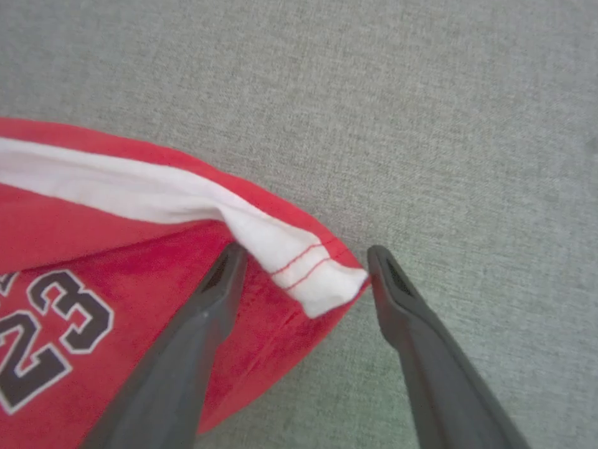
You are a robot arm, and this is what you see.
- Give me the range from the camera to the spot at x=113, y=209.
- I'd estimate 3.7 in.
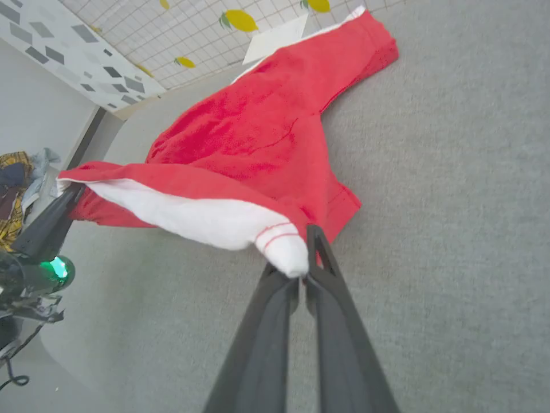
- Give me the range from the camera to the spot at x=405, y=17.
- I'd estimate 11.2 in.
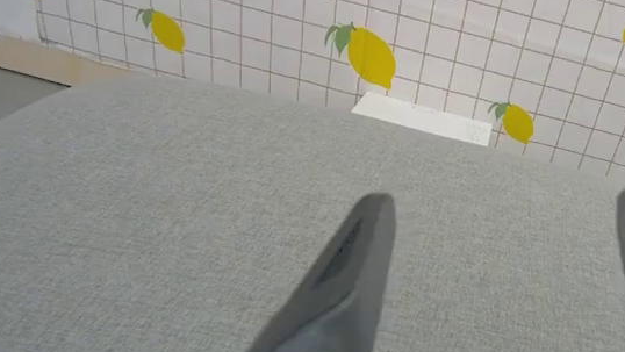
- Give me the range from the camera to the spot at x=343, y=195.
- I'd estimate 12.8 in.
